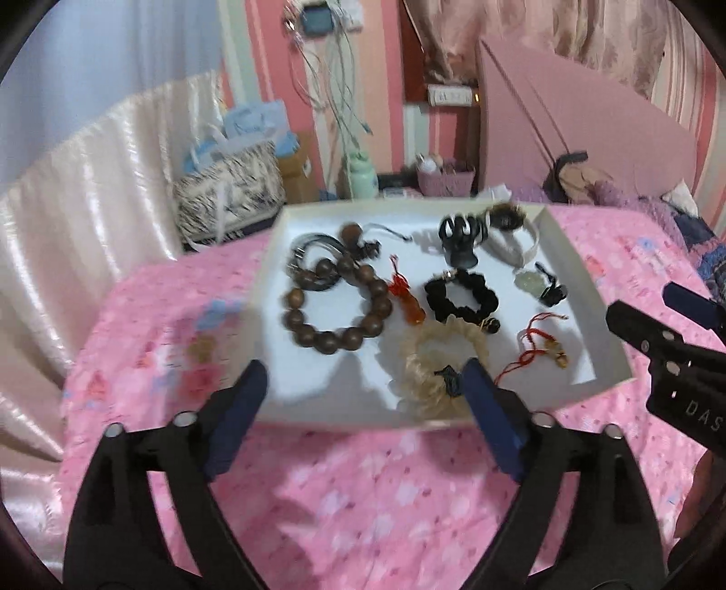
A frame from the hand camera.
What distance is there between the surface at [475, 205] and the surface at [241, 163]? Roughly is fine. about 43 cm
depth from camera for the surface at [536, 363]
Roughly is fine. about 20 cm
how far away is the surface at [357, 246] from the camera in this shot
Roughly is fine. about 29 cm
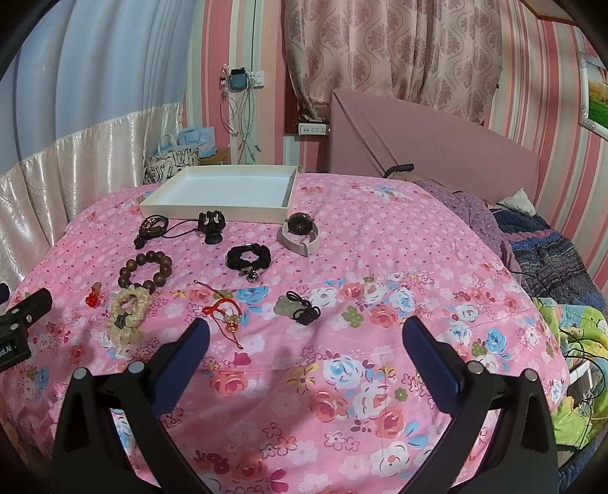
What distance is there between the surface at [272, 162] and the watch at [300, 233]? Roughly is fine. about 96 cm
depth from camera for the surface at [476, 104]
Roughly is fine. about 100 cm
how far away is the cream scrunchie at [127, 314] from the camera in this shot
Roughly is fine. about 22 cm
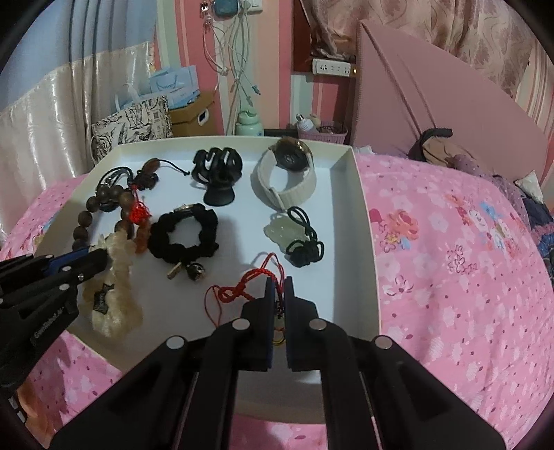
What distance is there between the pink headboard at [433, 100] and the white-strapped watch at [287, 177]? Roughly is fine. about 84 cm
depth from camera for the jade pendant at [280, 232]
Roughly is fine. about 17 cm
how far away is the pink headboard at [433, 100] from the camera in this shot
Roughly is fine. about 57 cm
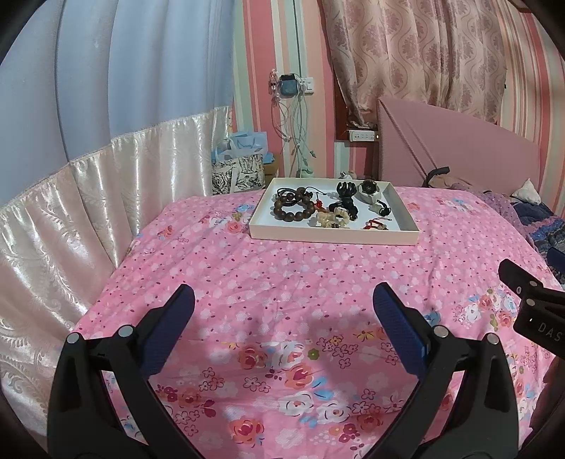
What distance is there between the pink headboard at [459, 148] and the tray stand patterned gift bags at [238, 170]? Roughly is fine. about 130 cm
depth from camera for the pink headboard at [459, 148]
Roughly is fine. about 96 cm
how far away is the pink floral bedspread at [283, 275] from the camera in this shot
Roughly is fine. about 34 cm
